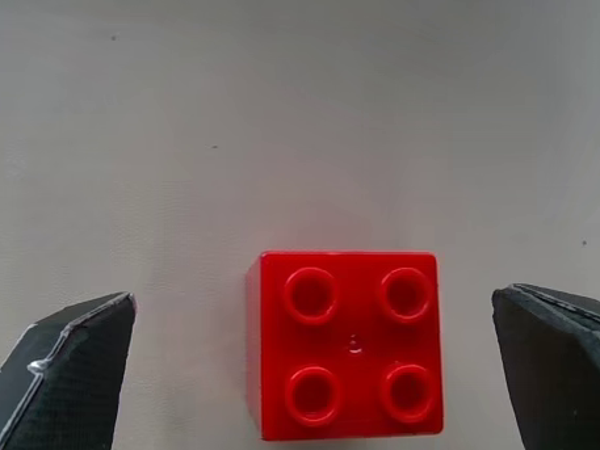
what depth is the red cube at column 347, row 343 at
~99mm
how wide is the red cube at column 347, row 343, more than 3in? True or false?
False
